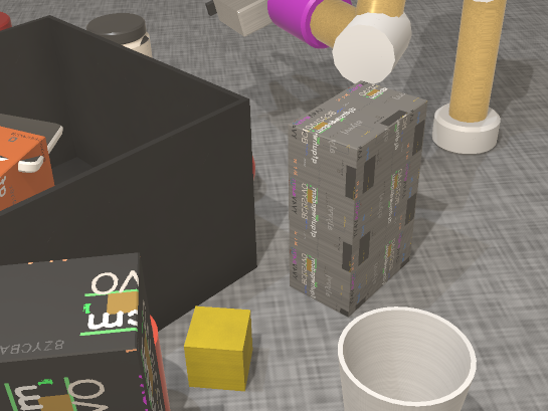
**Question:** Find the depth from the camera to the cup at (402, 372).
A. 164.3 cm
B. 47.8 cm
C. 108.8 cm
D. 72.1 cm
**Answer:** B

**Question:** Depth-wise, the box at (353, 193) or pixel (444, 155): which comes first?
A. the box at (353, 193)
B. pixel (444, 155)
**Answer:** A

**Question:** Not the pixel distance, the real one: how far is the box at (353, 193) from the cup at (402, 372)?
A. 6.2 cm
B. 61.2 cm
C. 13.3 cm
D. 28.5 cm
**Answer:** C

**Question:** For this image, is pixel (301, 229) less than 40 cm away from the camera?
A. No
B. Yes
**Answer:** A

